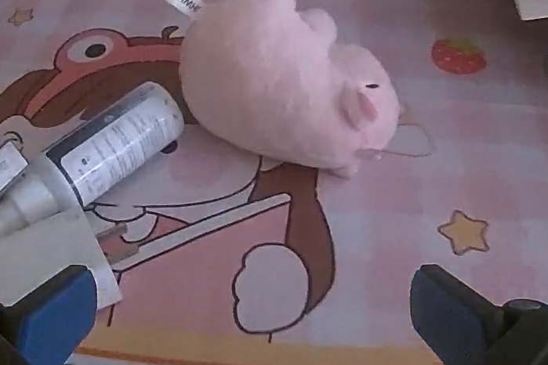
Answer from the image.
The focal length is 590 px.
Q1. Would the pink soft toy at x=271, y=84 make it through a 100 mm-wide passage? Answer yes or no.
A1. yes

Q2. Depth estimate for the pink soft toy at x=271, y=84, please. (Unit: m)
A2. Its depth is about 0.263 m.

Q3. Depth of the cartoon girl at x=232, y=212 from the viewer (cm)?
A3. It's about 28.2 cm away.

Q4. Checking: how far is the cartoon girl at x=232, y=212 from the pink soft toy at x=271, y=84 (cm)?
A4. 6.6 cm or so.

